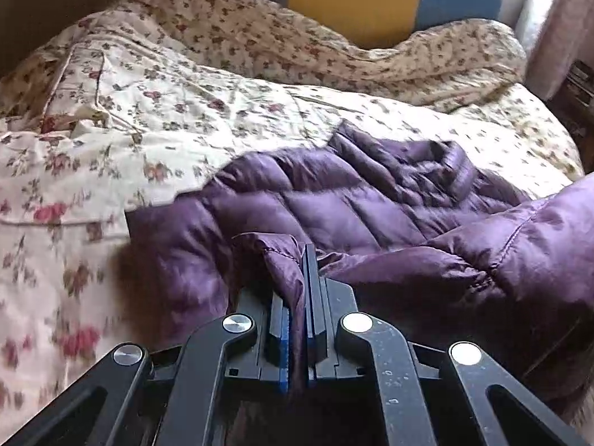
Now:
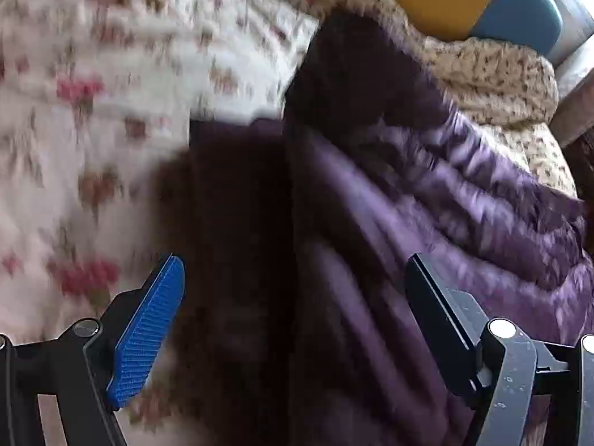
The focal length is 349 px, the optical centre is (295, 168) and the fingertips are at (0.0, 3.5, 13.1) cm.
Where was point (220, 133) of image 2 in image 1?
[152, 215]
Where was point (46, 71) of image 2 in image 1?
[22, 205]
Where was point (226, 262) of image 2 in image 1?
[177, 310]
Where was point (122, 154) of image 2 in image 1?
[88, 250]
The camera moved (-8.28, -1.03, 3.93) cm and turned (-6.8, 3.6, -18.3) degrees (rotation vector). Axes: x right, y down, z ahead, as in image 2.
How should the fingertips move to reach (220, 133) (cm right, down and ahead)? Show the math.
Match in image 1: (152, 215)
Lens distortion: too large to triangulate
Depth by eye ≈ 18.5 cm
Right of the camera = (x - centre x) × depth / focal length = (220 - 295) × 18.5 / 349 = -4.0 cm
Down from the camera = (y - centre y) × depth / focal length = (133 - 168) × 18.5 / 349 = -1.9 cm
Offset = (right, down, depth) - fingertips = (-4.0, -1.9, 18.5) - (0.0, 3.5, 13.1) = (-4.0, -5.4, 5.4) cm
Between the fingers? no
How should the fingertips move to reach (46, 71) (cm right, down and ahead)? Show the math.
Match in image 1: (22, 205)
Lens distortion: too large to triangulate
Depth by eye ≈ 17.0 cm
Right of the camera ≈ -15.6 cm
Down from the camera ≈ -6.1 cm
Offset = (right, down, depth) - fingertips = (-15.6, -6.1, 17.0) - (0.0, 3.5, 13.1) = (-15.6, -9.6, 3.9) cm
Between the fingers? no
